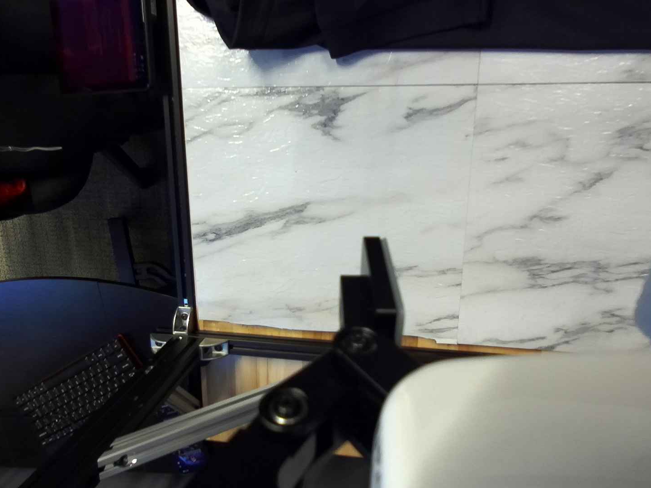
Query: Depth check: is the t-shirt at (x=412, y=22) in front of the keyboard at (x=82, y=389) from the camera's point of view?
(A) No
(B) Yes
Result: (B) Yes
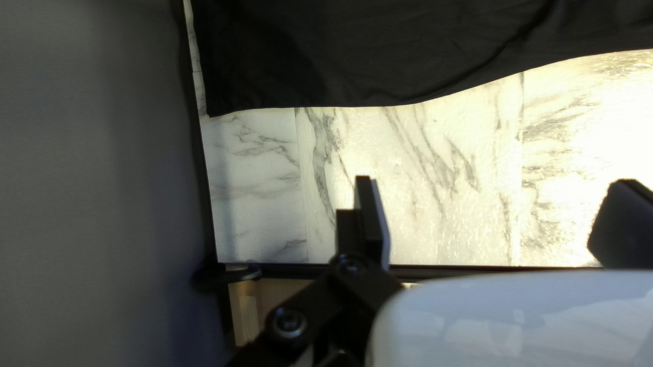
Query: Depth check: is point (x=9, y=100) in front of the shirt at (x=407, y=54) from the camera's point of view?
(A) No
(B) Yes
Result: (B) Yes
